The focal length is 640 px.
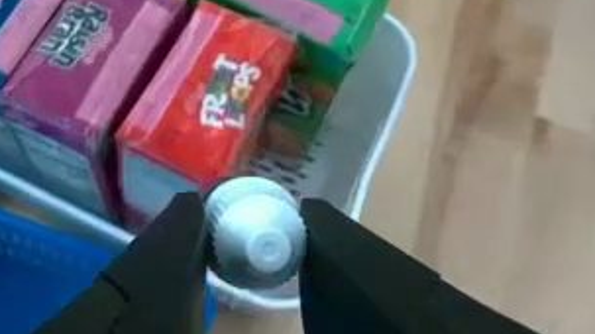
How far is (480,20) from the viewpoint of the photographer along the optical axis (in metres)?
0.41

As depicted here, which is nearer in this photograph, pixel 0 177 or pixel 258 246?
pixel 258 246

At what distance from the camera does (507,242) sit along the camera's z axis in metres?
0.36

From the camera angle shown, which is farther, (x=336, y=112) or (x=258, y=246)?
(x=336, y=112)

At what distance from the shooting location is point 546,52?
0.41 meters

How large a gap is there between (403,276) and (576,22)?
15.60 inches

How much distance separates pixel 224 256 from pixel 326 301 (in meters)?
0.02

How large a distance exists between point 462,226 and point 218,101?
187 millimetres

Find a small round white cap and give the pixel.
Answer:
(254, 230)

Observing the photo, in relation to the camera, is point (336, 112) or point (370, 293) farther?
point (336, 112)

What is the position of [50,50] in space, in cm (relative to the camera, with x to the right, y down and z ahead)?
(-9.0, -4.3, 21.9)

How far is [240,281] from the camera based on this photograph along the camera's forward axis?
0.10 metres

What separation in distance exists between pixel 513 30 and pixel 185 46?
0.26 metres

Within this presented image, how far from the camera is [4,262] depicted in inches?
11.98

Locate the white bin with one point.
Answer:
(383, 89)

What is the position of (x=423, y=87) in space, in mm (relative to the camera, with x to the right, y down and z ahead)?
(72, -48, 390)

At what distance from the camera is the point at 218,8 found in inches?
9.37

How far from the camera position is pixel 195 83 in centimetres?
22.4

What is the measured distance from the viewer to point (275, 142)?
1.079 feet
